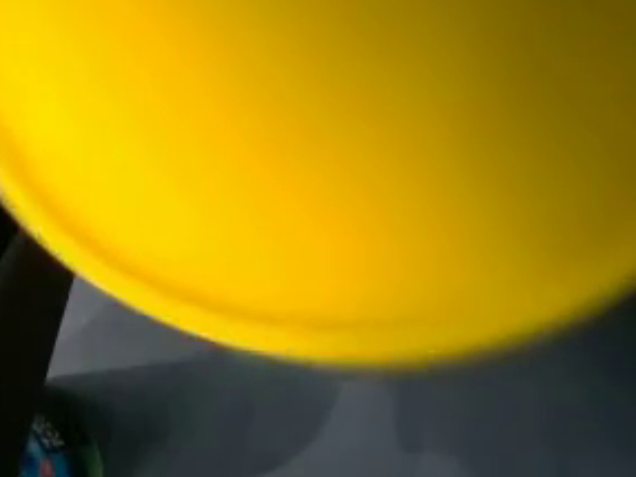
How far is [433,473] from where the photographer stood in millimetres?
243

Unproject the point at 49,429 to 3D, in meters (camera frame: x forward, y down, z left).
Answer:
(0.227, 0.058, 0.081)

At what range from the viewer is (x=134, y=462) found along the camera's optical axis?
9.57 inches

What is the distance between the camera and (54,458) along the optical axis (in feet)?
0.722

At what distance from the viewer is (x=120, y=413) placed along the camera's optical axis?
0.247 meters

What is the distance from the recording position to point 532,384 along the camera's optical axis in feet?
0.814

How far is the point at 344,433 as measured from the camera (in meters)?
0.245

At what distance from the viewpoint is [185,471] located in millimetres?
242

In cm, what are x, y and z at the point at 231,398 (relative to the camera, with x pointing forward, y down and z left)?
(24.6, 5.2, 2.8)

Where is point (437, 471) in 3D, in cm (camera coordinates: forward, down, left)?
(24.3, 7.5, -3.9)

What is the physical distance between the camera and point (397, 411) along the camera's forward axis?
0.247 m

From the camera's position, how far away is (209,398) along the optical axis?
0.808 feet
